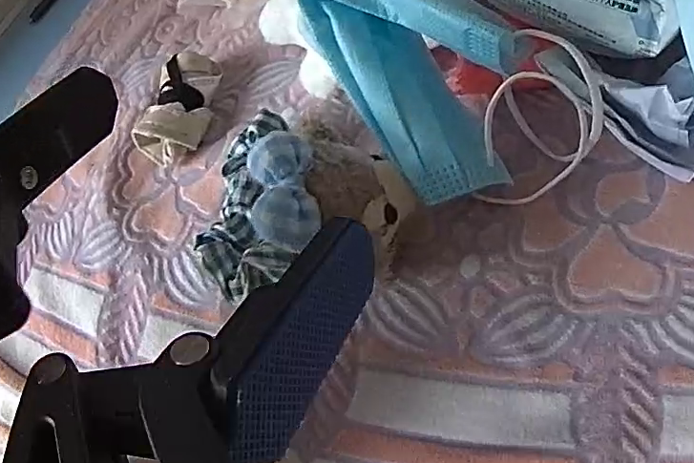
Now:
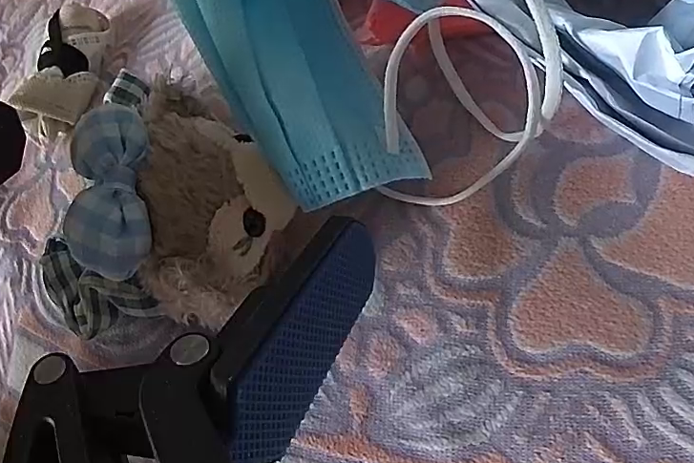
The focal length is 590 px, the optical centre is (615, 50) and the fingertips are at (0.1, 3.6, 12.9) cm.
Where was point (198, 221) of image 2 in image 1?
[355, 211]
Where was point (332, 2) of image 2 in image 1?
[433, 61]
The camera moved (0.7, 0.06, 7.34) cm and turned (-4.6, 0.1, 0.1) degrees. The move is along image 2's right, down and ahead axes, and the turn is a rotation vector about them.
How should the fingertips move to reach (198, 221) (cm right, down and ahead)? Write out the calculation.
Same point in image 1: (355, 211)
Lens distortion: too large to triangulate
Depth by eye ≈ 10.0 cm
Right of the camera ≈ -9.0 cm
Down from the camera ≈ 3.7 cm
Offset = (right, down, depth) − fingertips = (-9.0, 3.7, 10.0) − (0.1, 3.6, 12.9) = (-9.1, 0.1, -2.9) cm
Would the fingertips close on that exact spot? no
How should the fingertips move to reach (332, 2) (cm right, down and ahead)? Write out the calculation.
Same point in image 1: (433, 61)
Lens distortion: too large to triangulate
Depth by eye ≈ 13.6 cm
Right of the camera ≈ -7.1 cm
Down from the camera ≈ -1.2 cm
Offset = (right, down, depth) − fingertips = (-7.1, -1.2, 13.6) − (0.1, 3.6, 12.9) = (-7.2, -4.8, 0.7) cm
Would the fingertips close on that exact spot? no
